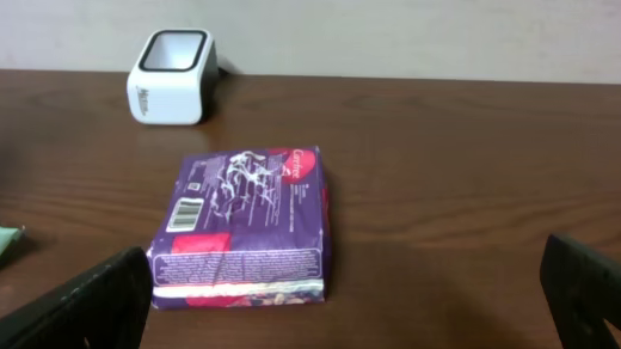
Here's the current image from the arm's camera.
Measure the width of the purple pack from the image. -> To fit around the purple pack, the fingers should spread 110 millimetres.
